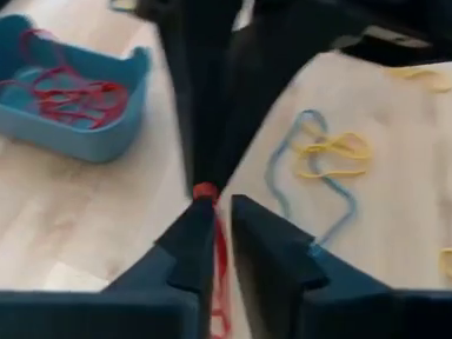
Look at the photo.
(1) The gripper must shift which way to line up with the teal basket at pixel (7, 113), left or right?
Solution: left
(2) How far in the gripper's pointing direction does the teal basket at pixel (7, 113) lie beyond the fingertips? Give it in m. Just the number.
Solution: 0.182
